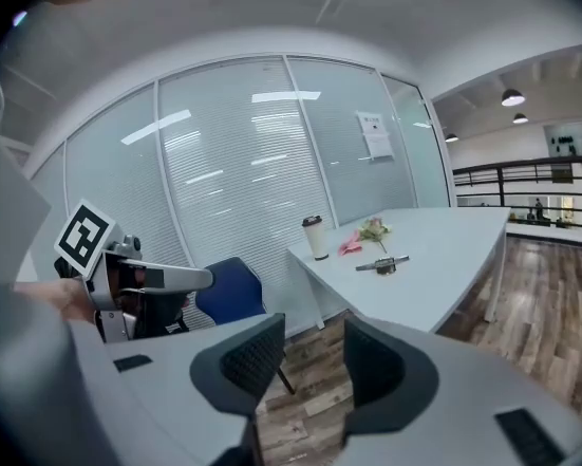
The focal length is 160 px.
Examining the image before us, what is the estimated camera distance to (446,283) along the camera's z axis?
0.254m

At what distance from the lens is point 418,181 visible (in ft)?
4.715

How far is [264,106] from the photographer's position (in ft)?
3.427

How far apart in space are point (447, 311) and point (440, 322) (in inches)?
1.03

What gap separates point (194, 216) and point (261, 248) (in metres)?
0.515

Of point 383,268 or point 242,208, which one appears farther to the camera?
point 242,208

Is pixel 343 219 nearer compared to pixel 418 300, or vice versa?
pixel 418 300

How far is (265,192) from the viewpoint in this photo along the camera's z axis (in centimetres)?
111.2

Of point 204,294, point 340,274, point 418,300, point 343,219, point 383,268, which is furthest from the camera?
point 343,219

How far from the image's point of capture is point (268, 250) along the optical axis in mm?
1151

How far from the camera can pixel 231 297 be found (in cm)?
99.3

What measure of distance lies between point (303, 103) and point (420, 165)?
4.900 feet

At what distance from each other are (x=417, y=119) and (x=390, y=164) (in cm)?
102.4

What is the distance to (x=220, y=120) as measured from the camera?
39.00 inches

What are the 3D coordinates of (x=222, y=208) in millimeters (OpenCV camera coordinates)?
(-471, -166, 1059)

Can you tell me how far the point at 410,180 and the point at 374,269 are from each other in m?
1.558

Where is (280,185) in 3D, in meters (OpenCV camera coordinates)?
(-0.079, -0.342, 1.129)

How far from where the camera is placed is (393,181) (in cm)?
134.6

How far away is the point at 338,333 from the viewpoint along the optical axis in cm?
109.5

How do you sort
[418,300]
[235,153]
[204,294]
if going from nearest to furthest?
[418,300], [204,294], [235,153]

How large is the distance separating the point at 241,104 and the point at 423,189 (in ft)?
6.647

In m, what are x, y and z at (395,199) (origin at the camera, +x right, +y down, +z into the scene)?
(1.030, -0.344, 1.367)

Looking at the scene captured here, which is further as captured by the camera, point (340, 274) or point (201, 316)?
point (201, 316)
